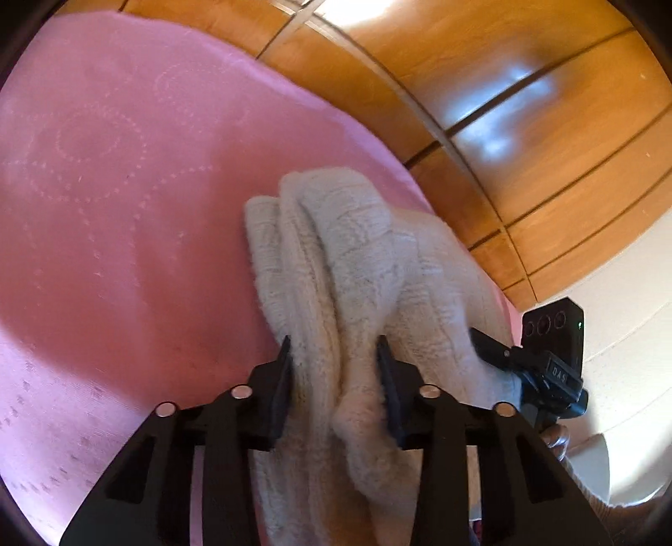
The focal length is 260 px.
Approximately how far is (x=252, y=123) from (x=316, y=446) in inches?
9.39

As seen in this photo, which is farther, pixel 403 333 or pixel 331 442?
pixel 403 333

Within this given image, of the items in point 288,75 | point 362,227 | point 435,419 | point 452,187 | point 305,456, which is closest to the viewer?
point 435,419

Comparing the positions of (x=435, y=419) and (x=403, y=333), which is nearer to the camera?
(x=435, y=419)

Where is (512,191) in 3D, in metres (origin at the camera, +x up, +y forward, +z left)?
(0.227, 0.533, -0.456)

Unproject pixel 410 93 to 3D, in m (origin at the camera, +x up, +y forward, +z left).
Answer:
(0.332, 0.365, -0.131)

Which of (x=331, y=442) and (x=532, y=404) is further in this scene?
(x=532, y=404)

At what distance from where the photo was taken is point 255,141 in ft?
0.604

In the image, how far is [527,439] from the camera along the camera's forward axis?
0.051m

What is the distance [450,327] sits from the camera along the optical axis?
139 mm

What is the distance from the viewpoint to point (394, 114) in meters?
0.398

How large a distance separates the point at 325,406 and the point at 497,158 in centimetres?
61.7

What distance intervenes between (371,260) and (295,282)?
0.127 ft

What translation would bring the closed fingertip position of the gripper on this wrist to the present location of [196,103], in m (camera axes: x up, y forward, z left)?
(0.173, 0.017, 0.111)

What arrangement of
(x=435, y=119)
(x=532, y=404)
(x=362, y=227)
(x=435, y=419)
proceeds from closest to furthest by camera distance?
1. (x=435, y=419)
2. (x=362, y=227)
3. (x=532, y=404)
4. (x=435, y=119)

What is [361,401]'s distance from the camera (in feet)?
0.306

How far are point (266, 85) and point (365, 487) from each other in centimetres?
36.4

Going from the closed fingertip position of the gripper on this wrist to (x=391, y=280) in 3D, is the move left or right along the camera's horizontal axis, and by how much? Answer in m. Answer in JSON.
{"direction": "right", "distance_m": 0.028}

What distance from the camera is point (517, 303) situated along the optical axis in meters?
0.917

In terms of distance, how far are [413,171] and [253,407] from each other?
1.773ft

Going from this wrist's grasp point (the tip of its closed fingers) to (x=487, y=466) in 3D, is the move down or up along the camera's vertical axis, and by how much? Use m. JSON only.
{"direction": "down", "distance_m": 0.023}

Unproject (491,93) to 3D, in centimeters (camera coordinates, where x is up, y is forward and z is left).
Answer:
(36.1, 33.9, -30.1)

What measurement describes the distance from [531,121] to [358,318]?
60.7 centimetres

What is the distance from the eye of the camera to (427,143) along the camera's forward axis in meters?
0.448

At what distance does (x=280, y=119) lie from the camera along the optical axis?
0.224 meters

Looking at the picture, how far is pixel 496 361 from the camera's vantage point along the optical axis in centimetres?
16.8

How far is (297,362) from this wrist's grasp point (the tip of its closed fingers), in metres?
0.031
